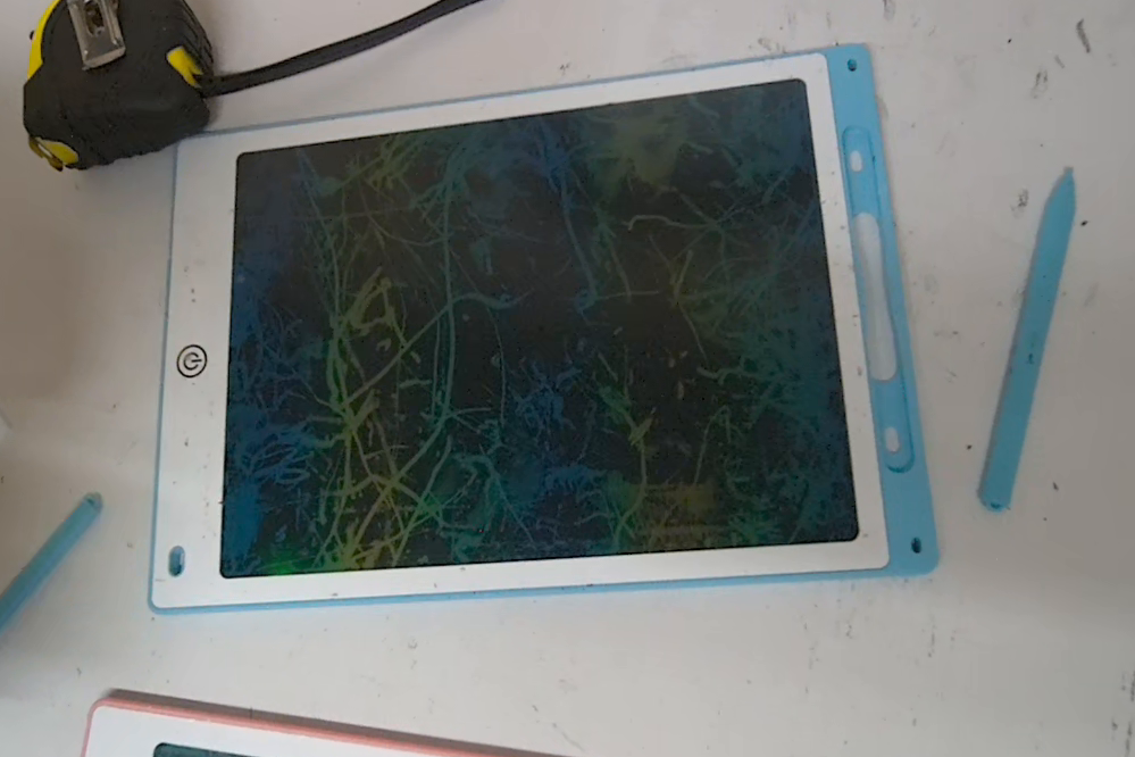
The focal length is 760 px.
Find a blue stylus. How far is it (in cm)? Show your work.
Pixel: (1003, 456)
Endpoints: (991, 508), (1068, 170)
Size in the image = √((1068 − 991)² + (508 − 170)²) = 347 px
True size ≈ 12.0 cm
Depth = focal length × true size ÷ size in the image = 760 × 12.0 ÷ 347 = 26.3 cm
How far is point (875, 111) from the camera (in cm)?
28.4
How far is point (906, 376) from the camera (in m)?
0.264
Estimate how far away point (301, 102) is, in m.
0.324
